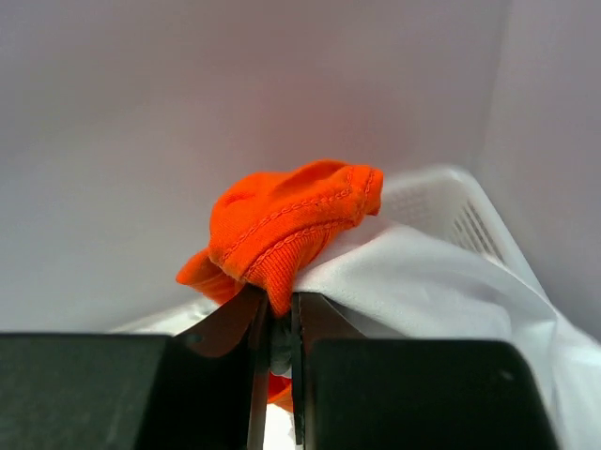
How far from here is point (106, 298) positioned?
0.506m

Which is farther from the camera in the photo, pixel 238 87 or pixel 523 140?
pixel 523 140

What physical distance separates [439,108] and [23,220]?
421mm

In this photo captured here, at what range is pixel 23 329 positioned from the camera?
52.2cm

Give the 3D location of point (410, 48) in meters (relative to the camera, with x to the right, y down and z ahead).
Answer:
(0.090, -0.149, 0.298)

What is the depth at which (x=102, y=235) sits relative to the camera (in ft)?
1.309

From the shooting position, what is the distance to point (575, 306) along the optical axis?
1.164 feet

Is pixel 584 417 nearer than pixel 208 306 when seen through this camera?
Yes

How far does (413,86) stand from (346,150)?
0.087m

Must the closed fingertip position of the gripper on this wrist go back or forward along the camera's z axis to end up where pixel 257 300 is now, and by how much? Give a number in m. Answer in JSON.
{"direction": "back", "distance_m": 0.049}

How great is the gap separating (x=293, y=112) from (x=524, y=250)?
29.8 cm

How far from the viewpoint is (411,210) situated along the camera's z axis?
45.6 centimetres

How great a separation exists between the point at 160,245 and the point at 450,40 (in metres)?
0.365

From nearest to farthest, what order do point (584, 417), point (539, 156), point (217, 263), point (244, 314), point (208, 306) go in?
point (244, 314), point (217, 263), point (584, 417), point (539, 156), point (208, 306)

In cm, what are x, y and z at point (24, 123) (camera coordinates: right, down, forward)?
(-20.9, -8.1, 27.5)

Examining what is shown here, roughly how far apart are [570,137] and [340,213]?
10.42 inches

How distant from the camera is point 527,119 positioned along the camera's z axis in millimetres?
332

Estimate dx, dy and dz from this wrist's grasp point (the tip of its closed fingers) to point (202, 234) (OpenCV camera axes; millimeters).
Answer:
(-111, -12, 288)

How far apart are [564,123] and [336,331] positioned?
30.5 cm

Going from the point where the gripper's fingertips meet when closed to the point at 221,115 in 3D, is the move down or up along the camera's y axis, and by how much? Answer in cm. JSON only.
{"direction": "up", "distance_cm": 11.4}

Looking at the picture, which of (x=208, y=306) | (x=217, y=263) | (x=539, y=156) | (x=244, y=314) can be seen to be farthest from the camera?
(x=208, y=306)

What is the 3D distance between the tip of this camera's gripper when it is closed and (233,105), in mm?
203

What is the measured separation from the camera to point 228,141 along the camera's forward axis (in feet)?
1.096

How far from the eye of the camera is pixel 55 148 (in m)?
0.299

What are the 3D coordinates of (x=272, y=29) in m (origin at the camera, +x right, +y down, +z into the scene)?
(-0.020, -0.144, 0.261)

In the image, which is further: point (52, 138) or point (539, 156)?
point (539, 156)

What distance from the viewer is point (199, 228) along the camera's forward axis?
426 mm
